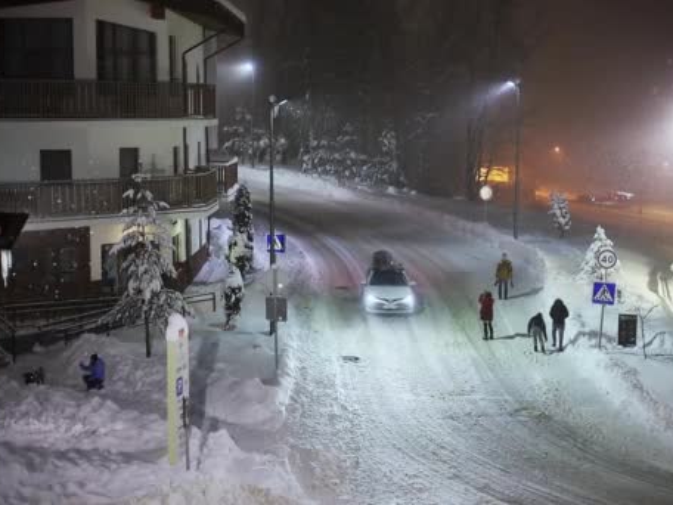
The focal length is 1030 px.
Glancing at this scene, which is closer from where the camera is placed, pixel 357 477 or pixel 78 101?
pixel 357 477

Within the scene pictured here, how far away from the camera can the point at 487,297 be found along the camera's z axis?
30.3m

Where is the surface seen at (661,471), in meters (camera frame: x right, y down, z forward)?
(6.35, 4.28, 19.93)

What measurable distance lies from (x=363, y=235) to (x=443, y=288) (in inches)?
474

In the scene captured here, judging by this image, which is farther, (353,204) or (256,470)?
(353,204)

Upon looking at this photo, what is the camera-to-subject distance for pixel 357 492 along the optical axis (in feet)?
61.9

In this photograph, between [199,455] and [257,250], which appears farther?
[257,250]

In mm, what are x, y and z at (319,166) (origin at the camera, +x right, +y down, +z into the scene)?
(-1283, -6545, 77983)

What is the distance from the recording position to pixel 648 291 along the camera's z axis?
37046mm

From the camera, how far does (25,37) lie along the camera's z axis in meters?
31.0

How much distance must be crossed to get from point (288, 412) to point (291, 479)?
16.2 feet

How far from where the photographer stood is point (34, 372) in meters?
24.2

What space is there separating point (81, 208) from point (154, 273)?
5.45 m

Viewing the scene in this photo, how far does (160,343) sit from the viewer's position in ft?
92.7

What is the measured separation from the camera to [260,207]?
5879 cm

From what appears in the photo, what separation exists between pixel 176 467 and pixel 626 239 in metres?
36.8

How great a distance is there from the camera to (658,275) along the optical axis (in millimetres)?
40173

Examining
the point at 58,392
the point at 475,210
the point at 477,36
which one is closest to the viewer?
the point at 58,392

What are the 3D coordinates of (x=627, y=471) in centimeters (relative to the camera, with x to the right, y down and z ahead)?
(568, 427, 1991)

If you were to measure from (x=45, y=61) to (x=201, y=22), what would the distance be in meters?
9.65

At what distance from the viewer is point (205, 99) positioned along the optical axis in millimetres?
36044

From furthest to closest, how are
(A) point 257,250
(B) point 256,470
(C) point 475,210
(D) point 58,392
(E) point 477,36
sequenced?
(E) point 477,36 > (C) point 475,210 > (A) point 257,250 > (D) point 58,392 > (B) point 256,470

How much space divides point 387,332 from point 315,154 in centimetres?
4835
